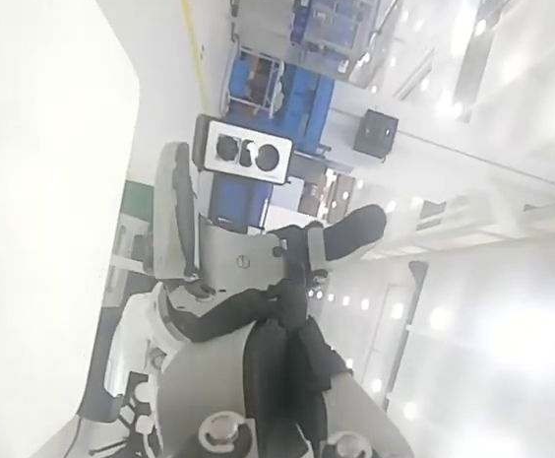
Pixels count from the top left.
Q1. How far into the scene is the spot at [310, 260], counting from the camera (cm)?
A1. Roughly 26.4cm from the viewpoint.

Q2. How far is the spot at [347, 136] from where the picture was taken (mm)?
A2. It's roughly 5869mm from the lens.

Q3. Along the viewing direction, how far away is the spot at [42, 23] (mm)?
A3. It's roughly 489mm from the lens.

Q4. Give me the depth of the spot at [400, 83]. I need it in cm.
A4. Roughly 658.8cm.

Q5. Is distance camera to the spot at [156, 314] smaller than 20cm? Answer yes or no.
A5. no

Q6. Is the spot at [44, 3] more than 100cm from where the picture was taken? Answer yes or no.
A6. no

